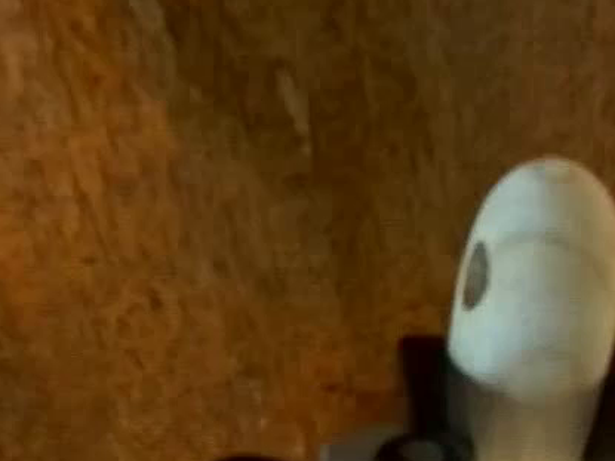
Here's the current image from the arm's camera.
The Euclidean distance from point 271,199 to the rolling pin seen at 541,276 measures 2.3 inches.
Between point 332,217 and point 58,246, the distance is 1.9 inches.
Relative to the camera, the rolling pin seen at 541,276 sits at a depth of 5.8 inches.
